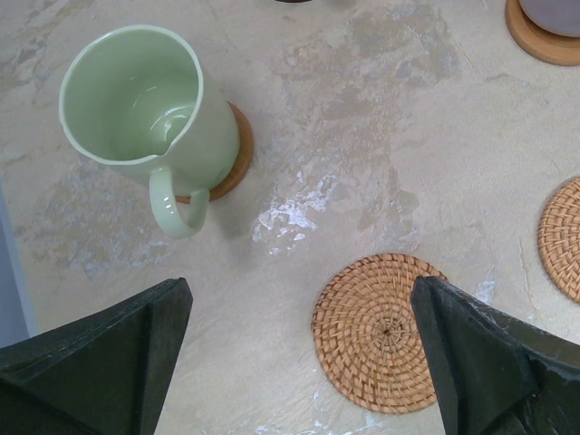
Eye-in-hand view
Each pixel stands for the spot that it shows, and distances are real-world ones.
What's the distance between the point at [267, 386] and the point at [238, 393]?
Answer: about 22mm
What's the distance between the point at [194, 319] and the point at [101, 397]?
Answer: about 207mm
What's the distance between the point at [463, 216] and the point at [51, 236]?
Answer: about 325mm
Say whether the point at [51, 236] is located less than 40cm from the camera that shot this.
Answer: yep
